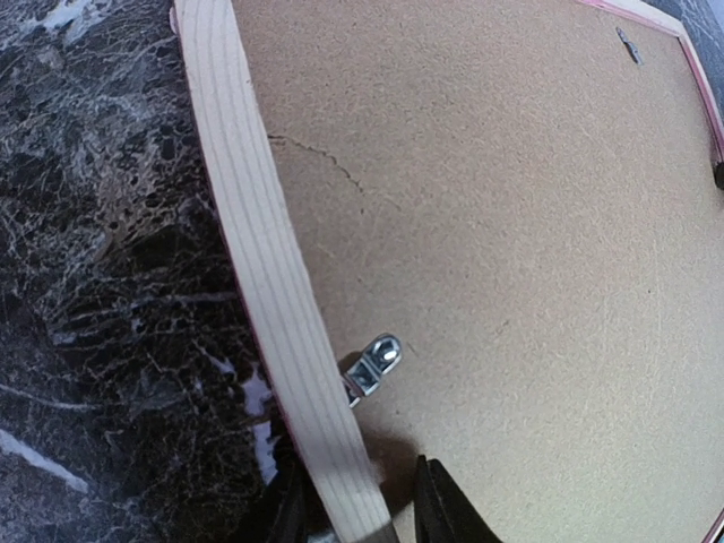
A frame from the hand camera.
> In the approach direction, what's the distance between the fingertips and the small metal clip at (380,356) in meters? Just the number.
0.019
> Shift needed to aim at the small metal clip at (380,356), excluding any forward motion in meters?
right by 0.005 and up by 0.027
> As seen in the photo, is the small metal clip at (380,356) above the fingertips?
yes
